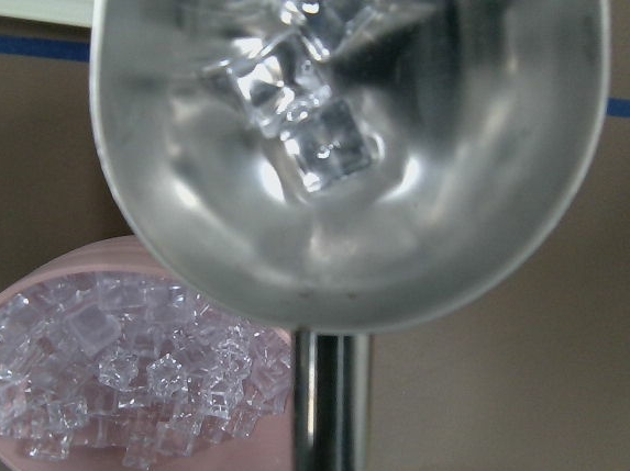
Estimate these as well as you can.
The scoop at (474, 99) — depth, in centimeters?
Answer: 13.7cm
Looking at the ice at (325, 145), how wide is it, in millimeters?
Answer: 19mm
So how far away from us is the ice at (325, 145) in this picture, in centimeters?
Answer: 13.7cm
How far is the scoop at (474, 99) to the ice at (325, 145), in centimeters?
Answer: 4.2cm
